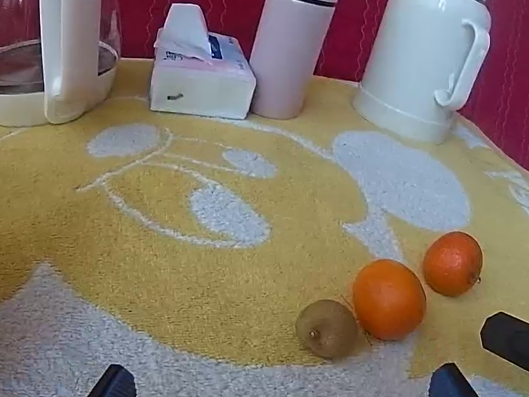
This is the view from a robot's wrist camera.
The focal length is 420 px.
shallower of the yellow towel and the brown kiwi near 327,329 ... The brown kiwi.
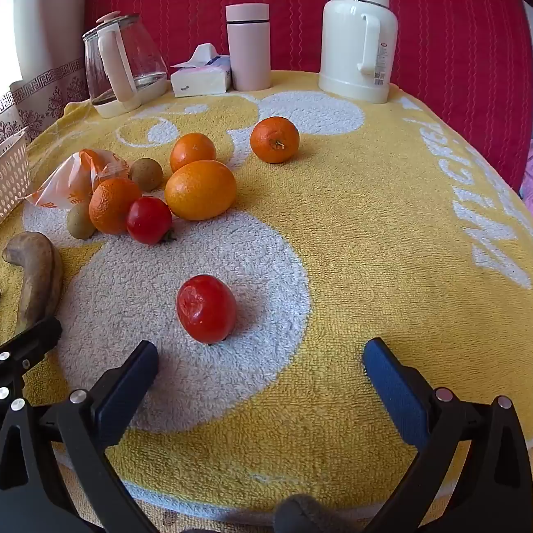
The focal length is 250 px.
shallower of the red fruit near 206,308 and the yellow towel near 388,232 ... The red fruit.
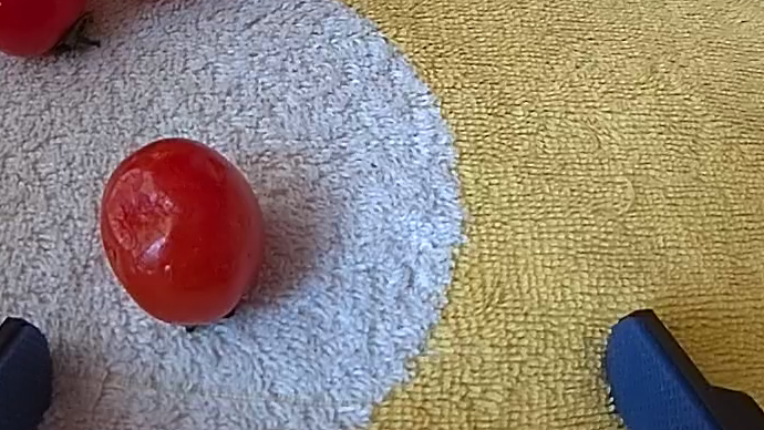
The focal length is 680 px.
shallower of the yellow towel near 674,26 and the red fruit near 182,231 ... The red fruit.
